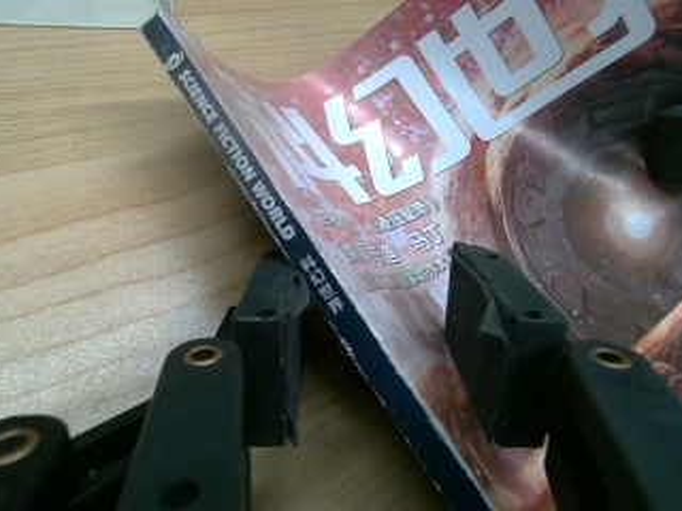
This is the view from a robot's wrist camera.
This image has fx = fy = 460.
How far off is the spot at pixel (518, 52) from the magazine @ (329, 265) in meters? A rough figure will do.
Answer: about 0.10 m
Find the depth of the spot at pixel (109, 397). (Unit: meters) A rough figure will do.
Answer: about 0.09 m
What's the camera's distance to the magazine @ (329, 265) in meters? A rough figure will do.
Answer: about 0.08 m
